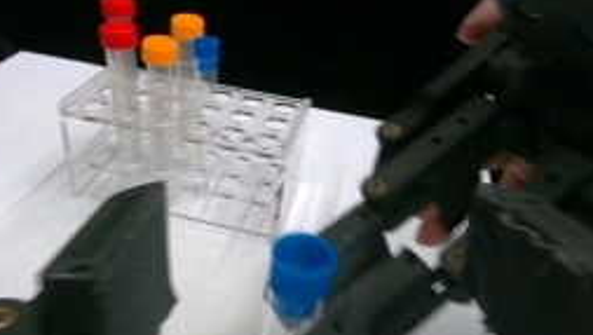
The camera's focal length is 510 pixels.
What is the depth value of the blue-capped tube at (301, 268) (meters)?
0.137 m
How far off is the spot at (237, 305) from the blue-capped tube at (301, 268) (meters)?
0.173 m
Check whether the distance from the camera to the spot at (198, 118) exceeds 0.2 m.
yes
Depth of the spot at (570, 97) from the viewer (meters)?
0.151 m
